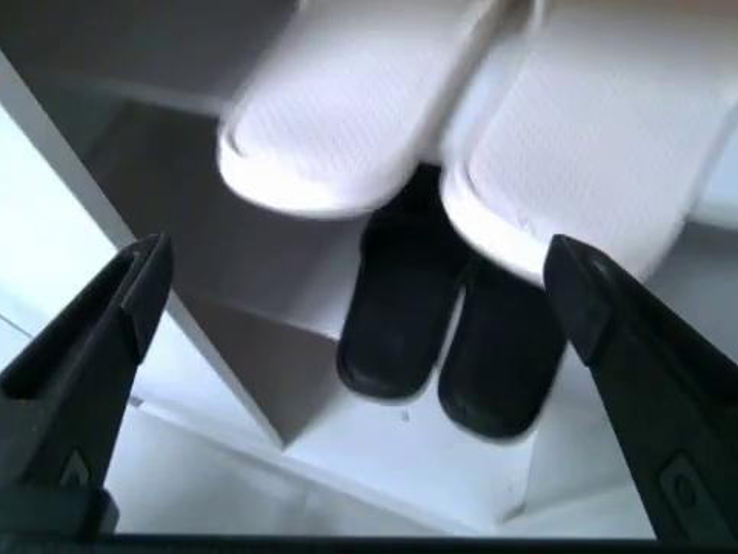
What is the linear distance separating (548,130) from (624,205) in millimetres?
35

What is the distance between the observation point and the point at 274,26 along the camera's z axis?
216 mm

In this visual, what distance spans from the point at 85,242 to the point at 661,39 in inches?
9.70

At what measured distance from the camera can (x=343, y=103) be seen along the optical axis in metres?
0.179

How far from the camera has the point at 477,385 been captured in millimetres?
377

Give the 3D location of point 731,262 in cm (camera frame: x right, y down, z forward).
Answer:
(18.8, -0.8, 27.7)

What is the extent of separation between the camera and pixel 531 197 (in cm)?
15.9

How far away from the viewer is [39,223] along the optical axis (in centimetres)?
22.0

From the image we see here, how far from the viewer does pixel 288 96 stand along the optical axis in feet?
0.595

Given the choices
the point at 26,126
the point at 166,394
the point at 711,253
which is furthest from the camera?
the point at 166,394

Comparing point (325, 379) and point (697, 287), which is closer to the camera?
point (697, 287)

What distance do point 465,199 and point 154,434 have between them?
0.765 metres

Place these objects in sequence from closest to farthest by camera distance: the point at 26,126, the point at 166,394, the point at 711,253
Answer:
1. the point at 26,126
2. the point at 711,253
3. the point at 166,394

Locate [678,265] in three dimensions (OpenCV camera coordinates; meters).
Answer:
(0.199, -0.008, 0.341)

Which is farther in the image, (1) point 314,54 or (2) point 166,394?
(2) point 166,394

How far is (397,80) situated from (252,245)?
294 mm

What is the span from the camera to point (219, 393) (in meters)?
0.413

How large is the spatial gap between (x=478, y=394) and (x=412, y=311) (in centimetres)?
8.0

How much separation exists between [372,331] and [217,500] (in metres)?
0.492

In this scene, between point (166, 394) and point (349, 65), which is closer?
point (349, 65)

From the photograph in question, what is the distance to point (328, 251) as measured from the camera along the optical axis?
1.455ft

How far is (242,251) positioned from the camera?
45.1 centimetres

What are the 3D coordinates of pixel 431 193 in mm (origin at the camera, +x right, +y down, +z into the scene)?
(52, -72, 440)
